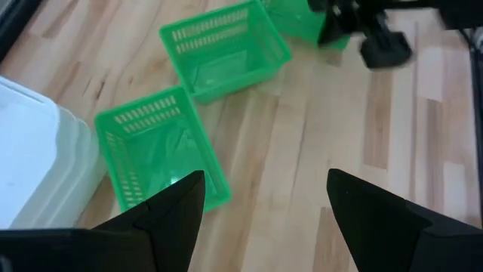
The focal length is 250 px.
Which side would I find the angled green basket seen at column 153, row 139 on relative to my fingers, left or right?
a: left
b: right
a

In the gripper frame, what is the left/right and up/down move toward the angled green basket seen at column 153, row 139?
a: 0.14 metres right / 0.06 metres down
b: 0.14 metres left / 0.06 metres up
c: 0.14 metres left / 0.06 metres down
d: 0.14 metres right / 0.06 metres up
c

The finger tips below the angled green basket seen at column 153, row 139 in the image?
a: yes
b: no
a

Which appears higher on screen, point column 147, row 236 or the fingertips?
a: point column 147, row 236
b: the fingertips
b

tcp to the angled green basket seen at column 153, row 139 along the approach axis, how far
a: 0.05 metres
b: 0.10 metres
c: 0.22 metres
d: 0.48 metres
c

